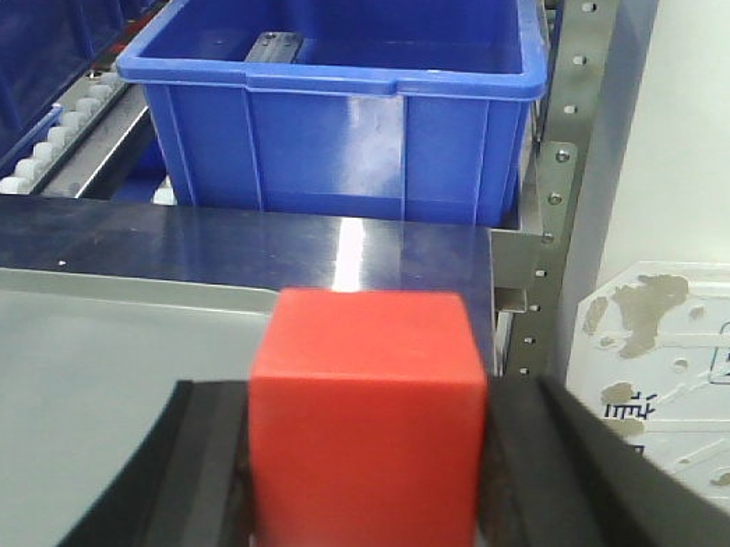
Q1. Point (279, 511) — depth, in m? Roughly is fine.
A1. 0.11

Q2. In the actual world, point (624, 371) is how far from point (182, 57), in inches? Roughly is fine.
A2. 26

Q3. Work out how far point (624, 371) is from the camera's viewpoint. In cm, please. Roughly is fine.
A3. 91

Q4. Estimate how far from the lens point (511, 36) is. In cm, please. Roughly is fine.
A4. 66

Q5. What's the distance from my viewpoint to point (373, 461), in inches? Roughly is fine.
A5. 4

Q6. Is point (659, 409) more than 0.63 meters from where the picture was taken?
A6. yes

